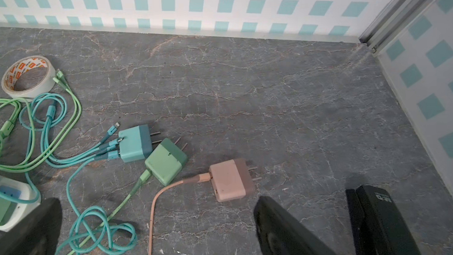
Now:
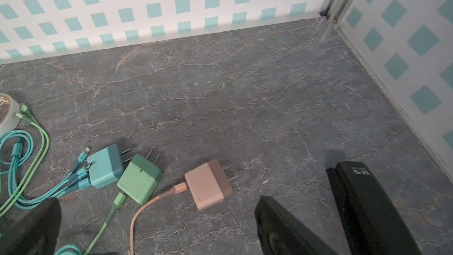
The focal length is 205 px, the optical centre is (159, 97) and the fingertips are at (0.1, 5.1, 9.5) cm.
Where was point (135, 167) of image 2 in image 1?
[163, 150]
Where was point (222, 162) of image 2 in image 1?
[247, 162]
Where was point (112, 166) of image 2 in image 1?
[142, 144]
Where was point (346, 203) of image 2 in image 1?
[363, 224]
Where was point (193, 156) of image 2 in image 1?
[218, 151]
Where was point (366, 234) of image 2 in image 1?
out of view
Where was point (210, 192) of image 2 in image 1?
[232, 187]
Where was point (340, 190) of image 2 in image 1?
[358, 211]
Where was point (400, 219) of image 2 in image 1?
[417, 249]
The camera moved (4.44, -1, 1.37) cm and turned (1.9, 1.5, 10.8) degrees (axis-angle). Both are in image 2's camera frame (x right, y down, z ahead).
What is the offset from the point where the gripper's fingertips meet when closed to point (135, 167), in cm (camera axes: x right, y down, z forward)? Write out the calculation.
Match in image 1: (163, 150)
Lens distortion: small
Corrected for the turn = (163, 150) rotated by (-1.9, -1.5, -10.8) degrees = (168, 156)
Parallax in x = 168 - 135 = 33 px
Pixels from centre = 168 - 159 = 9 px
Depth = (focal length × move right - pixels from centre × move ahead) / parallax = (205 × 4.44 - 9 × 1.37) / 33 = (910.2 - 12.33) / 33 = 897.87 / 33 = 27.2 cm
Right of the camera ≈ -3.2 cm
Down from the camera ≈ 8.7 cm
Offset = (right, down, depth) - fingertips = (-3.2, 8.7, 27.2) - (0.1, 5.1, 9.5) = (-3.3, 3.6, 17.7) cm
Between the fingers? no
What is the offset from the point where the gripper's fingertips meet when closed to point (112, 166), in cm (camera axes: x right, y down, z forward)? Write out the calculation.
Match in image 1: (142, 144)
Lens distortion: small
Corrected for the turn = (142, 144) rotated by (-1.9, -1.5, -10.8) degrees = (146, 154)
Parallax in x = 146 - 112 = 34 px
Pixels from centre = 146 - 159 = -13 px
Depth = (focal length × move right - pixels from centre × move ahead) / parallax = (205 × 4.44 - (-13) × 1.37) / 34 = (910.2 - (-17.81)) / 34 = 928.01 / 34 = 27.3 cm
Right of the camera ≈ -6.3 cm
Down from the camera ≈ 8.5 cm
Offset = (right, down, depth) - fingertips = (-6.3, 8.5, 27.3) - (0.1, 5.1, 9.5) = (-6.4, 3.4, 17.8) cm
Between the fingers? no
